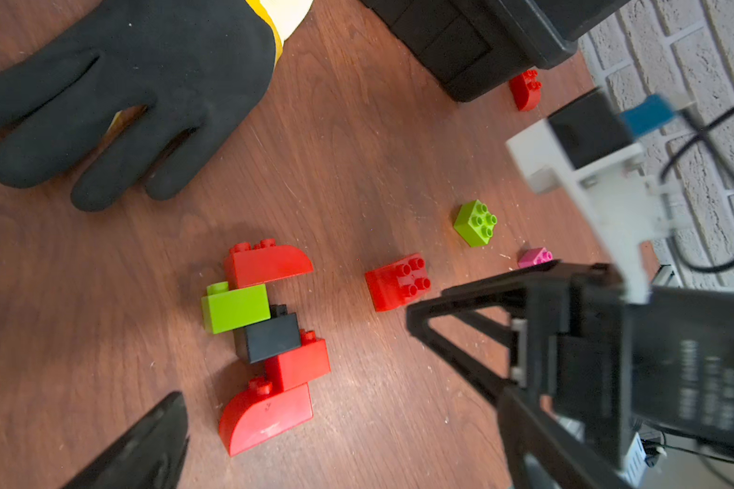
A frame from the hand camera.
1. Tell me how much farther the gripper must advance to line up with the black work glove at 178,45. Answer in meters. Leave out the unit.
0.169
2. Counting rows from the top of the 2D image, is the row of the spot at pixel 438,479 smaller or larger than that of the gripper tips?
Larger.
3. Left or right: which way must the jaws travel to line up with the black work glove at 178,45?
left
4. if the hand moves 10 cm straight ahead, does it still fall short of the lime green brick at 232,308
No.
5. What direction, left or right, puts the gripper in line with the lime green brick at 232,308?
left
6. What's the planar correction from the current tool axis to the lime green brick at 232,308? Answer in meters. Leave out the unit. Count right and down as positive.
[-0.062, 0.030]
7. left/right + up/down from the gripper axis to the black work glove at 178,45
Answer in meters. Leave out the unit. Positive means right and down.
[-0.109, -0.090]
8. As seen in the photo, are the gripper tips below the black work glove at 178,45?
Yes.
